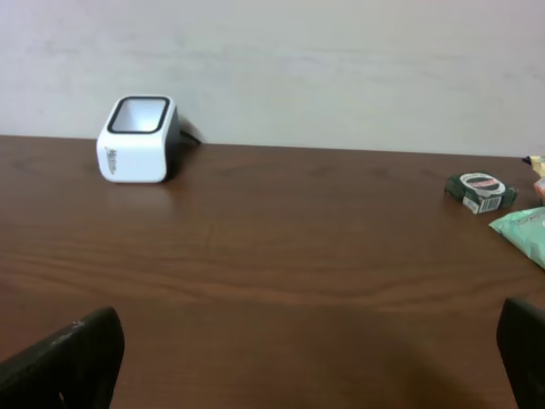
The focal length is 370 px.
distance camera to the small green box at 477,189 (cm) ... 46
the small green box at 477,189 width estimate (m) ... 0.08
